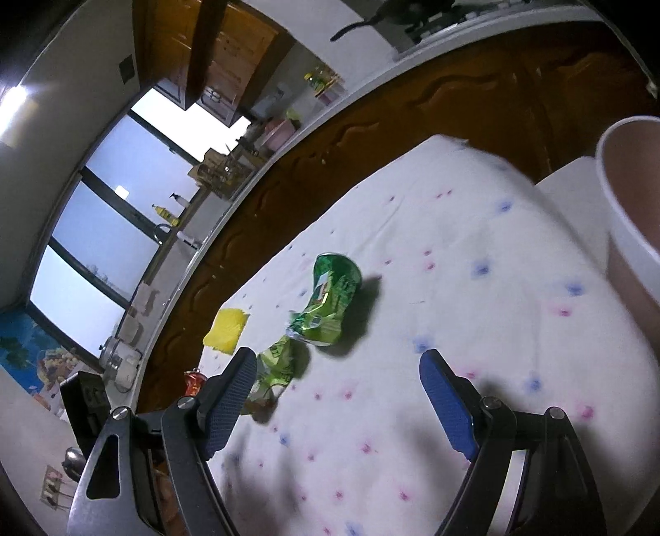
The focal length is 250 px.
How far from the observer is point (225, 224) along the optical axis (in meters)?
1.314

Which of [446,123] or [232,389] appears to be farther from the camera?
[446,123]

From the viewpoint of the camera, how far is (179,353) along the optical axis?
4.041 feet

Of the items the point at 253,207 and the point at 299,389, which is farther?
the point at 253,207

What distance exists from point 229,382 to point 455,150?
340 mm

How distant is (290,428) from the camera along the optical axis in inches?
8.50

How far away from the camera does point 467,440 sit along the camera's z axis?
61 millimetres

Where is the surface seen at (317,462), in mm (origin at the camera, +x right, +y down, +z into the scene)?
(-14, 148, 170)

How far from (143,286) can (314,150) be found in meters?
1.543

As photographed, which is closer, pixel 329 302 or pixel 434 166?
pixel 329 302

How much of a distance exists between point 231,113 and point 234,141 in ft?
0.840

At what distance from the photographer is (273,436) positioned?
0.731 feet

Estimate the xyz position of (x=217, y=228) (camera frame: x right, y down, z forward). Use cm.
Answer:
(-65.3, -30.2, 127.9)

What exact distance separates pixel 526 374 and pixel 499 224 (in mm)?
122

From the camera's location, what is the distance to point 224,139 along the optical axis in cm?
174.6

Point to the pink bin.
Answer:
[631, 223]

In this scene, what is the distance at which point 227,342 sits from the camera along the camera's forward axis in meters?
0.428

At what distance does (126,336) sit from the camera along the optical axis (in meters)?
1.432

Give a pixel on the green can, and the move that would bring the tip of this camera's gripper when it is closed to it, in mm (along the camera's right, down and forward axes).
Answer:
(332, 301), offset (-3, -20, 91)
